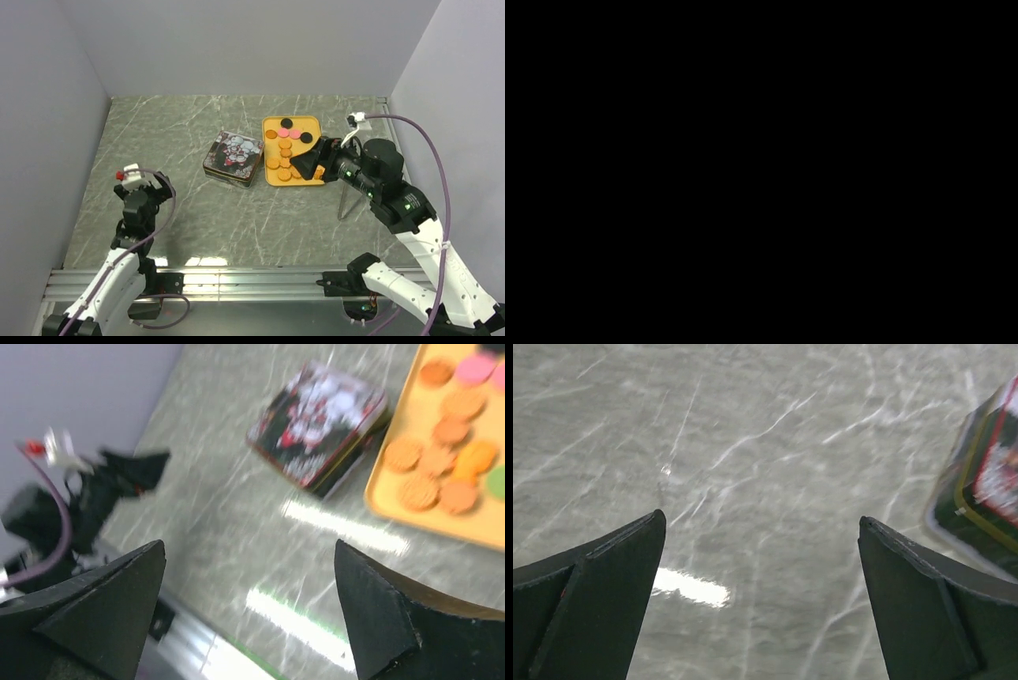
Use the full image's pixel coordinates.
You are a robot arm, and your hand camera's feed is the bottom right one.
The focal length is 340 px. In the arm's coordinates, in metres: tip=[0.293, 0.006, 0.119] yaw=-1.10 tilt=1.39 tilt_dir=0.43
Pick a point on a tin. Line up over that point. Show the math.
Tin: pixel (1008, 488)
Going straight down, the gripper lands at: (732, 576)
Gap right in the image ≈ 0.186 m
Gap up in the image ≈ 0.058 m
Image right, in the arm's axes = (cos(yaw), sin(yaw)) = (cos(-1.10), sin(-1.10)) = (0.454, -0.891)
Image up, in the arm's axes = (-sin(yaw), cos(yaw)) = (0.891, 0.454)
Move = gap right * image right + gap up * image up = 0.186 * (0.454, -0.891) + 0.058 * (0.891, 0.454) = (0.136, -0.139) m
Goal = tip + move = (0.293, 0.006) + (0.136, -0.139) = (0.429, -0.133) m
Distance to move = sqrt(0.136^2 + (-0.139)^2) = 0.194 m
Lined up before moving (within 0.02 m)? 0.194 >= 0.02, so no
